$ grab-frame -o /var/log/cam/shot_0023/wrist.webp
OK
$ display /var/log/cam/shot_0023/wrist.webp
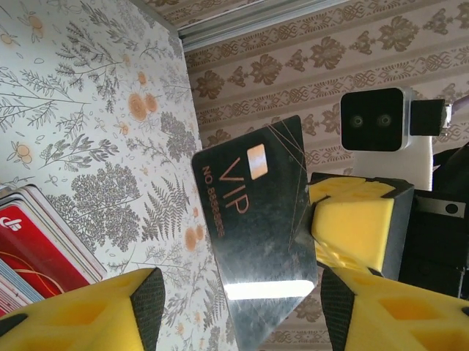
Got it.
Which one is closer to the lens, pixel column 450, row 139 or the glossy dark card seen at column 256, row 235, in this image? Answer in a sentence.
In the depth comparison of pixel column 450, row 139 and the glossy dark card seen at column 256, row 235, the closer one is the glossy dark card seen at column 256, row 235.
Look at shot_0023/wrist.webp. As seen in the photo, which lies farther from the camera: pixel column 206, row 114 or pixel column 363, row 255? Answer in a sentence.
Between pixel column 363, row 255 and pixel column 206, row 114, the one that lies farther from the camera is pixel column 206, row 114.
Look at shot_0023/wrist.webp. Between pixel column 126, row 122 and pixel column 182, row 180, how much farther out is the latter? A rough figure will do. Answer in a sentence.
Measured from the camera, pixel column 182, row 180 sits behind pixel column 126, row 122 by 5 inches.
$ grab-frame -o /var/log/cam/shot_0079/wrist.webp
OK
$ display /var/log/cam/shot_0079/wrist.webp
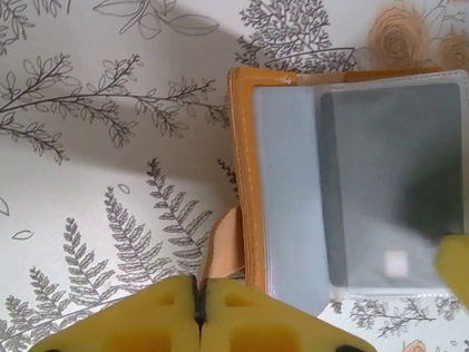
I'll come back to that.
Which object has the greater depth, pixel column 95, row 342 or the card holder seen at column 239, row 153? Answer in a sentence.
For pixel column 95, row 342 versus the card holder seen at column 239, row 153, the deeper object is the card holder seen at column 239, row 153.
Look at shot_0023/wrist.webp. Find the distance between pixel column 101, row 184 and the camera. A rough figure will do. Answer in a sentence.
Seen from the camera, pixel column 101, row 184 lies at a depth of 13 inches.
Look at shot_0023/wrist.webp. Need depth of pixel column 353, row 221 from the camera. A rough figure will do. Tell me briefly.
Pixel column 353, row 221 is at a depth of 5 inches.
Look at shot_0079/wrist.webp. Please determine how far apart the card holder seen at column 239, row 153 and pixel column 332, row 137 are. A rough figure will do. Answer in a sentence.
Measured point to point, the card holder seen at column 239, row 153 and pixel column 332, row 137 are 3 inches apart.
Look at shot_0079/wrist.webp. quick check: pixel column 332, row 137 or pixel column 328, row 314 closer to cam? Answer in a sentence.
Measured from the camera, the closer of pixel column 332, row 137 and pixel column 328, row 314 is pixel column 332, row 137.
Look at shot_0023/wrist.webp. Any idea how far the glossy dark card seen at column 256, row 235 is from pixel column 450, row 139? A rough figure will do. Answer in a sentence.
Going straight from the glossy dark card seen at column 256, row 235 to pixel column 450, row 139 covers 23 inches.
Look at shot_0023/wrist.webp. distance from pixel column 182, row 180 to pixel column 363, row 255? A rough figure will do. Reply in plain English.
Straight-line distance, pixel column 182, row 180 to pixel column 363, row 255: 16 inches.
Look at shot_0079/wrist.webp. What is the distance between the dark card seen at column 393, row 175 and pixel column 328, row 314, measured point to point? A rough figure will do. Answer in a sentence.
The 3D distance between the dark card seen at column 393, row 175 and pixel column 328, row 314 comes to 3 inches.
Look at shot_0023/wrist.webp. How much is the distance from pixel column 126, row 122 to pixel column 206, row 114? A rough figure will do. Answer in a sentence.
Measured in 3D, the distance from pixel column 126, row 122 to pixel column 206, row 114 is 13 inches.
